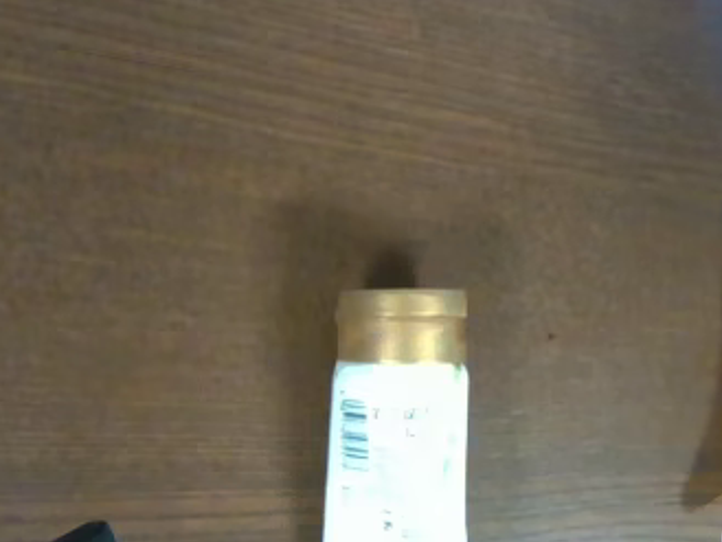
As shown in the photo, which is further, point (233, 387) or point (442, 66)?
point (442, 66)

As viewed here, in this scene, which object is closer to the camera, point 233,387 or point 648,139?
point 233,387

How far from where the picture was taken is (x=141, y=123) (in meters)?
0.287

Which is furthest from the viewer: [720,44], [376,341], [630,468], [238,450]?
[720,44]

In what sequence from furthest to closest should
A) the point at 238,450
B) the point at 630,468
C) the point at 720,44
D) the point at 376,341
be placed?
the point at 720,44
the point at 630,468
the point at 238,450
the point at 376,341

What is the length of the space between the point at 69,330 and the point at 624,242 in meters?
0.229

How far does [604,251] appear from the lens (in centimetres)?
31.0

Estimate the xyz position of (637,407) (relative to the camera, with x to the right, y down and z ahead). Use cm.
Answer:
(12.6, 6.2, 30.7)

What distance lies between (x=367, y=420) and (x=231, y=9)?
0.169m

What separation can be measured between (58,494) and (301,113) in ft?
0.553

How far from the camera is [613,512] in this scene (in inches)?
11.87

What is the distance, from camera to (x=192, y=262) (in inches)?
11.23

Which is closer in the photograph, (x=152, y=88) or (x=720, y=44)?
(x=152, y=88)

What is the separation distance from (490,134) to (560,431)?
0.133 metres

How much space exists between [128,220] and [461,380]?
0.138 meters

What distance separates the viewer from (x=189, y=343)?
28.3 cm

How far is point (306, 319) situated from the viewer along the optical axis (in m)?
0.289

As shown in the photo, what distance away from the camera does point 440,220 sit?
301 millimetres

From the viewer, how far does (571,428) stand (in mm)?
302

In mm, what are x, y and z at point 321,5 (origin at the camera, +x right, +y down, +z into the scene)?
(-15, -107, 300)

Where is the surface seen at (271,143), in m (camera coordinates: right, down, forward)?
(-0.034, -0.050, 0.293)

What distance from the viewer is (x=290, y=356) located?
287 mm

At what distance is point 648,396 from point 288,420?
16.0 centimetres
